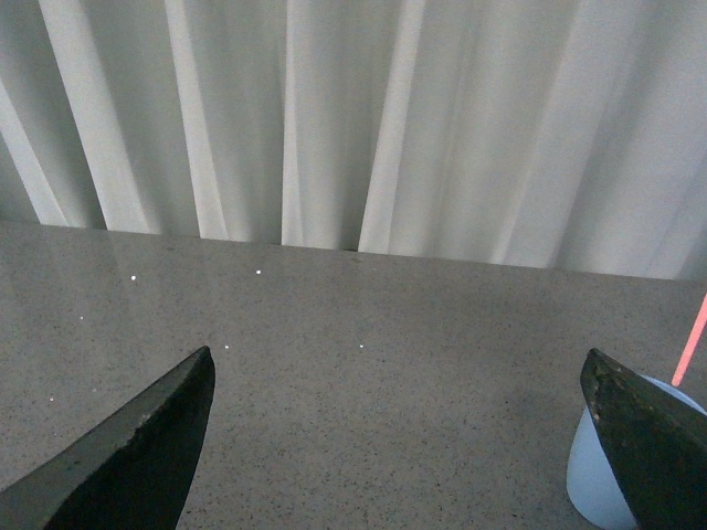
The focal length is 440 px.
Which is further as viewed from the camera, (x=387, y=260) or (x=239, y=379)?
(x=387, y=260)

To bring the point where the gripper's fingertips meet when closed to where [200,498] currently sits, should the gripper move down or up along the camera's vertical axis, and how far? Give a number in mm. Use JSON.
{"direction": "down", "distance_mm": 156}

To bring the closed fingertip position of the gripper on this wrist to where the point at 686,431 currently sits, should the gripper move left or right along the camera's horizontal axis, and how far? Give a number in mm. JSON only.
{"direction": "right", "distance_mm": 46}

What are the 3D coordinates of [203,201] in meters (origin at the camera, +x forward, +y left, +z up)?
(0.641, 0.217, 0.102)

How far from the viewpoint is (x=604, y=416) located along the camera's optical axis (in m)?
0.090

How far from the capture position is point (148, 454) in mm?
73

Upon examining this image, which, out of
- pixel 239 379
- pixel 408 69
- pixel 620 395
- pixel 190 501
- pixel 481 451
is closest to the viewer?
pixel 620 395

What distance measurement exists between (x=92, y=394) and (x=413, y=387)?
12.43 inches

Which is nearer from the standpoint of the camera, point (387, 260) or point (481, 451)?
point (481, 451)

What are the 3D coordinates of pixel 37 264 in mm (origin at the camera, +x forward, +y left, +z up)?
(616, 446, 10)

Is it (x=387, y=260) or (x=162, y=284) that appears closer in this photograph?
(x=162, y=284)

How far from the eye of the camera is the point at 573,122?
1.754 feet

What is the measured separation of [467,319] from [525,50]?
322mm

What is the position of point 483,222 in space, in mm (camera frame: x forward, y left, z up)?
(638, -188, 71)

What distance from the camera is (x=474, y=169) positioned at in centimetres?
59.5

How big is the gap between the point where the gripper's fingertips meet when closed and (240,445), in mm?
327

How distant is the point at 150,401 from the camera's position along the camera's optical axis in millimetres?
78

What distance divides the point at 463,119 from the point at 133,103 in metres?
0.433

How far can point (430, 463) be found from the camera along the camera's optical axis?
37.6cm

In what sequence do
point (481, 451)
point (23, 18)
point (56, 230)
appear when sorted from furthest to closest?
point (56, 230) > point (23, 18) > point (481, 451)

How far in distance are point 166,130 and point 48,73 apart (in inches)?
6.45

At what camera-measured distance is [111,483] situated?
6.4cm

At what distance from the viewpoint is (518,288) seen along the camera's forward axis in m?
0.600

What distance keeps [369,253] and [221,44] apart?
337 millimetres

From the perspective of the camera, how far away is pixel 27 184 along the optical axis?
655mm

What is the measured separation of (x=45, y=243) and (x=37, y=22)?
30.3 cm

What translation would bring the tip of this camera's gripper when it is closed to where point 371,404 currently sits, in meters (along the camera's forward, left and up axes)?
(0.324, -0.009, -0.107)
